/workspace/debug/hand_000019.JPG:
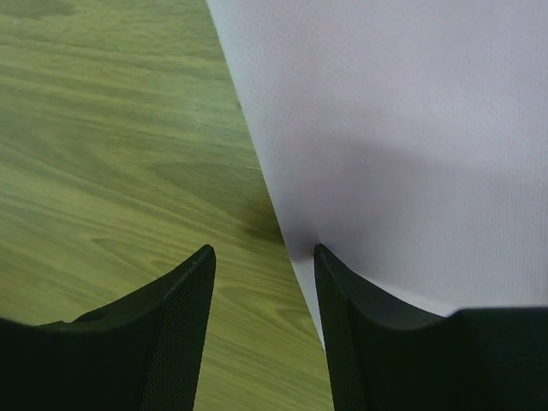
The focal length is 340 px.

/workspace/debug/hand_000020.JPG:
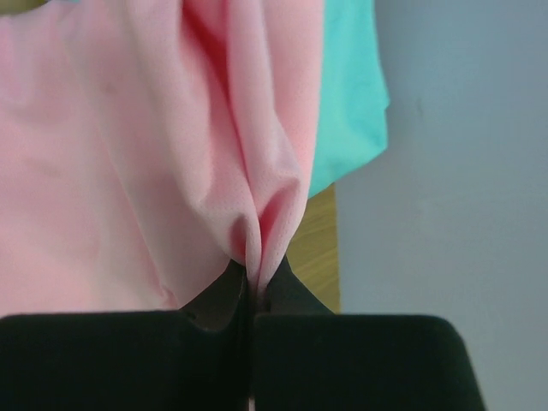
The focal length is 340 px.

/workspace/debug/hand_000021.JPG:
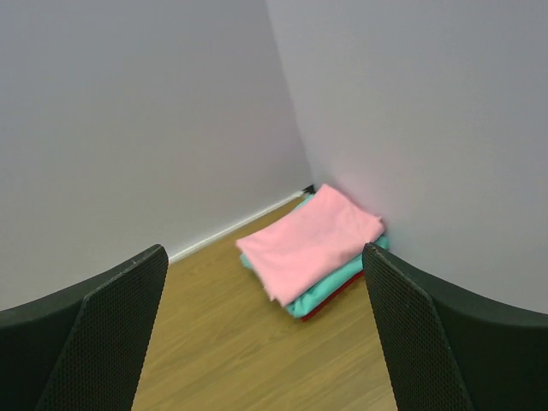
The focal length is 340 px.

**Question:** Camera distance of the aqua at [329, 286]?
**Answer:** The camera is 565 mm from the aqua at [329, 286].

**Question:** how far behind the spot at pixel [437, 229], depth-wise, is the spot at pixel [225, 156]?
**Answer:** Approximately 273 mm.

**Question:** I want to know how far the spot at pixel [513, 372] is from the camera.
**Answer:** Approximately 57 mm.

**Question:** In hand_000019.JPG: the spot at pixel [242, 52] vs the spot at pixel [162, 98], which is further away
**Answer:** The spot at pixel [162, 98] is farther.

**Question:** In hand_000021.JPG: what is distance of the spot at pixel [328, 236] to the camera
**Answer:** Close to 606 mm.

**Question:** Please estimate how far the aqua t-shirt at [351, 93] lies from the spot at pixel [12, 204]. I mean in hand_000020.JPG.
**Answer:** Close to 252 mm.

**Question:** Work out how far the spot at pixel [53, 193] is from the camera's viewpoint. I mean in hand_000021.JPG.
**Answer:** Its depth is about 618 mm.

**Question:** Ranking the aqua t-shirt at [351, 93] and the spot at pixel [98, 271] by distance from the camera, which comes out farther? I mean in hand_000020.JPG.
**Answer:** The aqua t-shirt at [351, 93] sits farther back.

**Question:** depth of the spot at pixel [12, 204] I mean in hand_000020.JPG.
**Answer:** Its depth is about 175 mm.

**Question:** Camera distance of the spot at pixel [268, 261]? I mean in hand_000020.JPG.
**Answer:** About 117 mm.

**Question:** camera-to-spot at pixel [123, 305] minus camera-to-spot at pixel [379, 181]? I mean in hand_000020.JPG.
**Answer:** Approximately -190 mm.

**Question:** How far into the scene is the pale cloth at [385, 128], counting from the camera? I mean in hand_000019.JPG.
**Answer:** 117 mm from the camera.

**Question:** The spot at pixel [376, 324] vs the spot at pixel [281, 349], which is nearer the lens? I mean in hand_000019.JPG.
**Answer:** It's the spot at pixel [376, 324].

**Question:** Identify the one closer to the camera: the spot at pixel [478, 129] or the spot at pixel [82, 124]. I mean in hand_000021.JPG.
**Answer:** Looks like the spot at pixel [478, 129].

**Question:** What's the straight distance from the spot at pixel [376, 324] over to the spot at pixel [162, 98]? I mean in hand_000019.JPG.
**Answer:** Somewhere around 123 mm.

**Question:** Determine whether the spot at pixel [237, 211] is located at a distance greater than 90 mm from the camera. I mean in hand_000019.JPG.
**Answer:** yes

